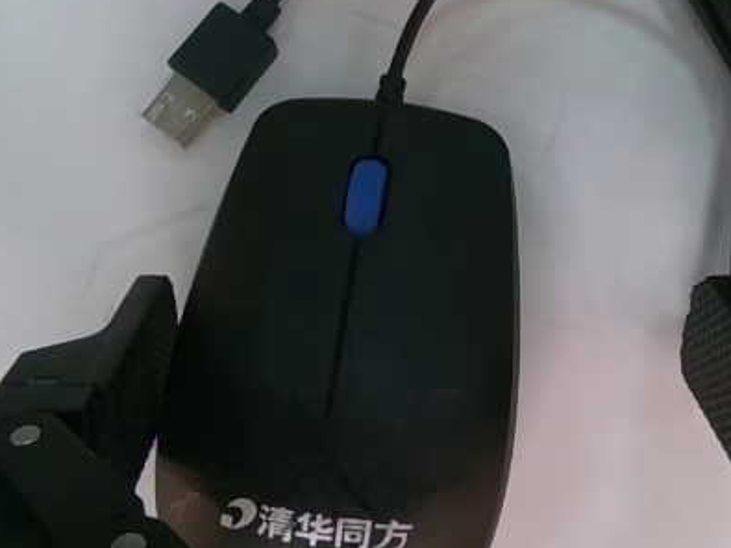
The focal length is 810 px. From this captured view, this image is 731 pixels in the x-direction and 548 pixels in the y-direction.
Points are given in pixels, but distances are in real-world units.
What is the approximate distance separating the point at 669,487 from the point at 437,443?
0.072m

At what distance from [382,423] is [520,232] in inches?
2.63

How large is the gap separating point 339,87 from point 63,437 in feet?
0.339

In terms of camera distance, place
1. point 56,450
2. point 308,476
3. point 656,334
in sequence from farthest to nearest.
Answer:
point 656,334, point 308,476, point 56,450

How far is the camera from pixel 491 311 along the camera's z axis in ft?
0.435

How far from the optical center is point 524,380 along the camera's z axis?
0.172 meters

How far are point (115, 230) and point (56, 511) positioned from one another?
3.99 inches

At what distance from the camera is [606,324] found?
6.70 inches

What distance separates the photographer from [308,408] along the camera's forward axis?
0.123 metres

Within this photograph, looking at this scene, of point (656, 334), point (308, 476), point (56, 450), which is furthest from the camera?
point (656, 334)

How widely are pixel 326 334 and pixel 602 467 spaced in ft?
0.252

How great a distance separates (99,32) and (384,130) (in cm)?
7.9

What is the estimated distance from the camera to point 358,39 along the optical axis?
17.6cm

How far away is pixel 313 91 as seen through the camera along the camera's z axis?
0.580ft

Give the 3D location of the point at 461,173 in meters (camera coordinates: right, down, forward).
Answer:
(0.017, -0.018, 0.142)

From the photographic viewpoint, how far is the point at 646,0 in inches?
6.72

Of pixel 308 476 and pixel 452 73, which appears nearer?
pixel 308 476

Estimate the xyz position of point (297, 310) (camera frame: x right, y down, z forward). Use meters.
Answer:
(-0.011, 0.006, 0.130)

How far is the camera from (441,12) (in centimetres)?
17.5

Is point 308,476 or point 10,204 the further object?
point 10,204

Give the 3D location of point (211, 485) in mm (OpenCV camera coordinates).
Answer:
(-24, 32, 125)

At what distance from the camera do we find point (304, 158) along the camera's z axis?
14.3 centimetres
